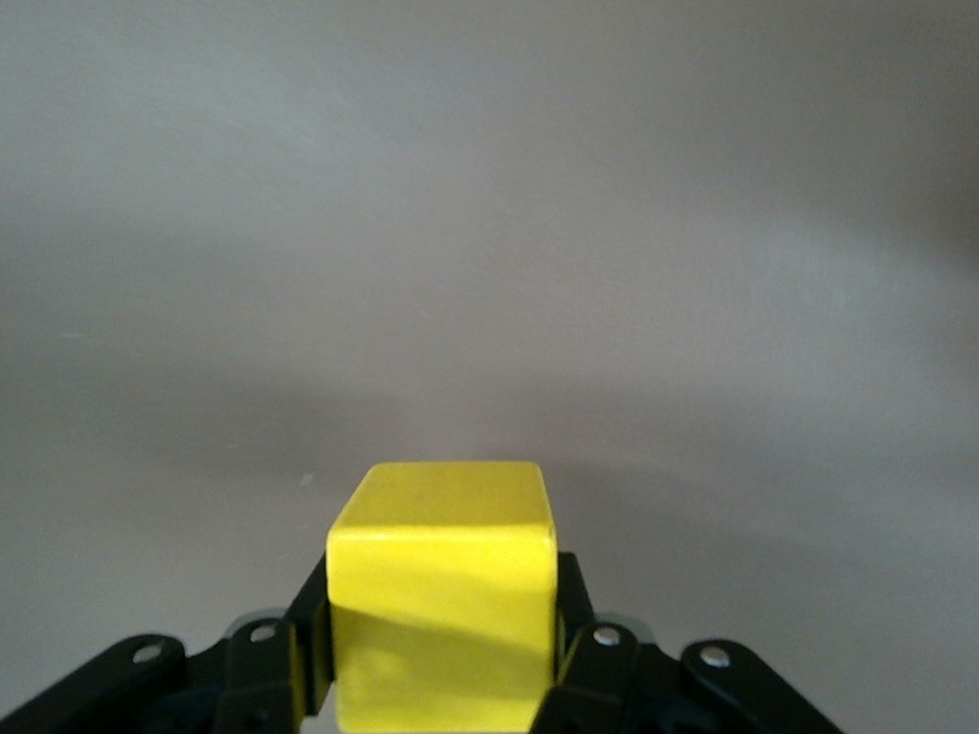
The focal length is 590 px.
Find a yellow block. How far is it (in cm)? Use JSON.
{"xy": [445, 587], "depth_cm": 13.3}
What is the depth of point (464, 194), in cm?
25.6
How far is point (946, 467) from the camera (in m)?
0.270
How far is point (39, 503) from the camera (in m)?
0.292
